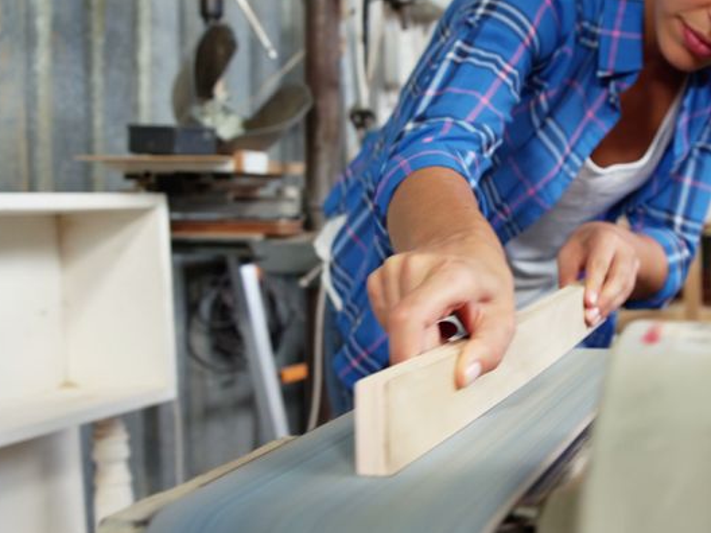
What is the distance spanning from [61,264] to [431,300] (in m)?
1.22

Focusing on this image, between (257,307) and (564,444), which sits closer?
(564,444)

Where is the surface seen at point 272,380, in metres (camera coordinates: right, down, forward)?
(-0.16, 0.22, 1.84)

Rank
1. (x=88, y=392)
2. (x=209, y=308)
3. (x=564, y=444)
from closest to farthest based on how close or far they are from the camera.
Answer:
1. (x=564, y=444)
2. (x=88, y=392)
3. (x=209, y=308)

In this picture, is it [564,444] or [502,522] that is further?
[564,444]

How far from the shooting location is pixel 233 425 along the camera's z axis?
2.43 metres

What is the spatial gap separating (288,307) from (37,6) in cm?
97

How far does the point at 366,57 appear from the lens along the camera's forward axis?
2.05 m

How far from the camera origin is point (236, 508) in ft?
1.48

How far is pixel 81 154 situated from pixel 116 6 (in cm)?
33

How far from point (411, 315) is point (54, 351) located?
4.01 feet

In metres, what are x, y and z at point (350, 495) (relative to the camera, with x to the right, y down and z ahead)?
(0.00, 0.11, 0.46)

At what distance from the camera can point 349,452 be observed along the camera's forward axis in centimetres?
53

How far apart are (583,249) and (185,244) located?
3.33ft

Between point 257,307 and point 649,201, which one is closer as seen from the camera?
point 649,201

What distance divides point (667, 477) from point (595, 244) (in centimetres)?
62

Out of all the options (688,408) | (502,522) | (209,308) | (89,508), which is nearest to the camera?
(688,408)

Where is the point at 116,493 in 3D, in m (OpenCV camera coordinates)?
(-0.38, 0.37, 1.60)

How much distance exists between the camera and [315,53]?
6.25 ft

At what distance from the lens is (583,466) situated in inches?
18.3

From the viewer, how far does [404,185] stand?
734mm

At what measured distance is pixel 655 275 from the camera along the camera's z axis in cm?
108

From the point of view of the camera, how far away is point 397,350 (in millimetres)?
544
